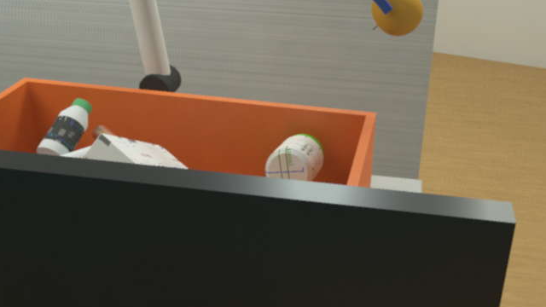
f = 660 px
Depth-wise, how much farther is point (x=37, y=109) than the bottle at (x=66, y=130)? [centimeters] Return JSON.
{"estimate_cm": 15.3}
Between the bottle at (x=66, y=130) and the jar at (x=296, y=159), how far is it? [centimeters] Return JSON.
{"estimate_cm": 34.7}
point (x=166, y=10) or the jar at (x=296, y=159) nearer to camera
Return JSON.
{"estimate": "jar at (x=296, y=159)"}
How far apart, point to point, are point (x=37, y=109) and point (x=166, y=10)? [centimeters] Return JSON.
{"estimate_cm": 46.0}
I need to know which is nearer the camera, point (x=8, y=146) or point (x=328, y=278). Return JSON.
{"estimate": "point (x=328, y=278)"}
Tell me the distance between the camera and point (x=293, y=111). [centimeters] Return JSON.
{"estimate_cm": 103.0}
Point (x=293, y=111) from point (x=328, y=278), distance? [centimeters] Return JSON.
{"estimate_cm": 66.9}
What's the distance to point (x=144, y=107) from the camera position? [centimeters] Return JSON.
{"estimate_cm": 109.3}
